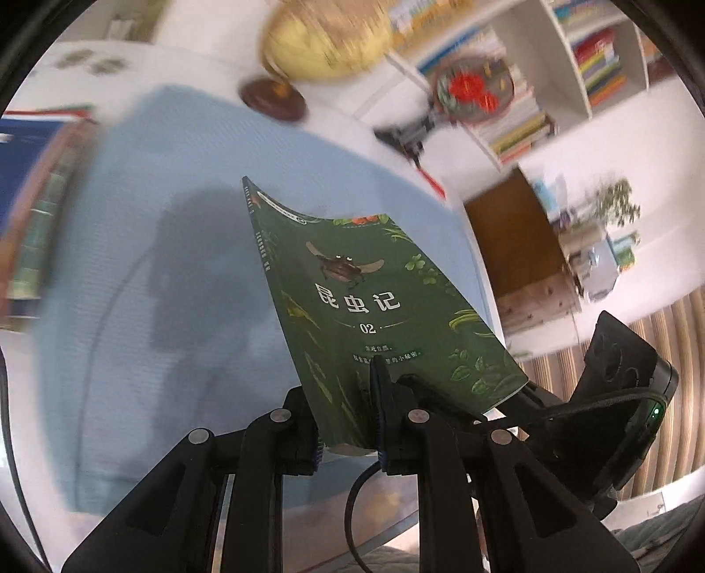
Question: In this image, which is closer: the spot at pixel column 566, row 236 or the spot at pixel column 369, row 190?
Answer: the spot at pixel column 369, row 190

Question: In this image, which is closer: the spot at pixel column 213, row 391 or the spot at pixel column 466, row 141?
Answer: the spot at pixel column 213, row 391

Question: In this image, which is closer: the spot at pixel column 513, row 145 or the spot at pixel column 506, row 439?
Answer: the spot at pixel column 506, row 439

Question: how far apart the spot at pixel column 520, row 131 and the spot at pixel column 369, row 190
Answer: About 605 millimeters apart.

